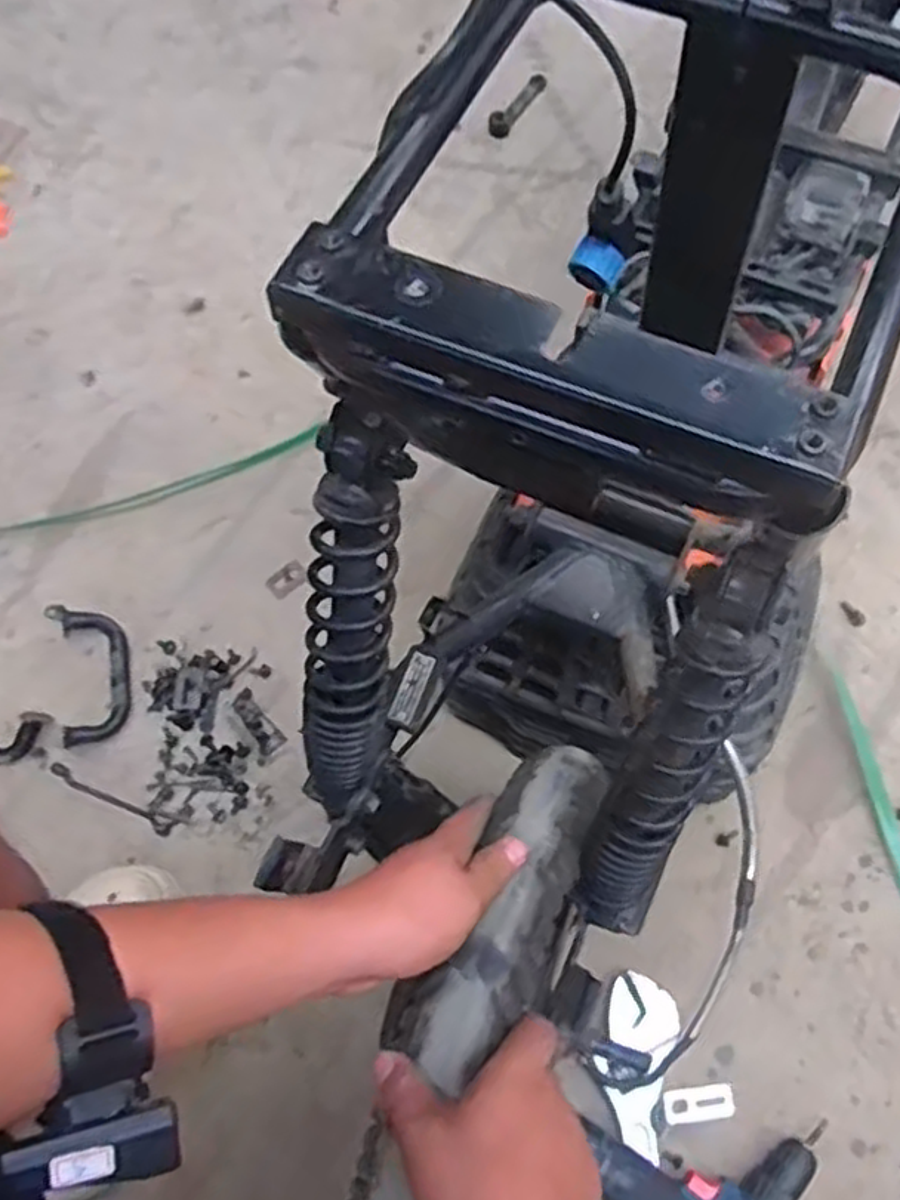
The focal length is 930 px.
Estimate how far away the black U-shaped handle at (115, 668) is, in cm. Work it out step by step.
Edges: (63, 605), (82, 747)
Physical size ≈ 14.6 cm
Size in the image = √((82 − 63)² + (747 − 605)²) = 143 px
Distance from the camera = focal length × physical size / size in the image = 930 × 14.6 / 143 = 95.0 cm
